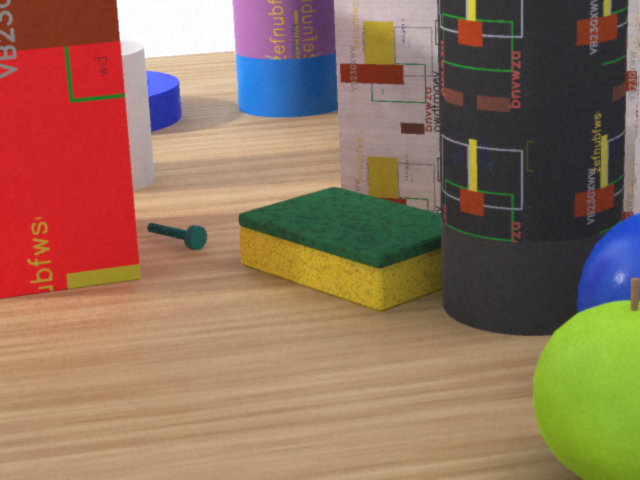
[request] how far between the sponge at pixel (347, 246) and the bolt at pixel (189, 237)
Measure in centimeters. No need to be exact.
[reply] 11 cm
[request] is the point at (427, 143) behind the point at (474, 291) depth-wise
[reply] Yep
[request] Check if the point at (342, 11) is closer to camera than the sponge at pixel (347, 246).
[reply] Nope
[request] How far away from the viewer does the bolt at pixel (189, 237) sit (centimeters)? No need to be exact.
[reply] 71 cm
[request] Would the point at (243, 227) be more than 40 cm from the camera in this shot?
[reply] Yep
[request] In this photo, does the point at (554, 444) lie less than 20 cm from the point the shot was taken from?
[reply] Nope
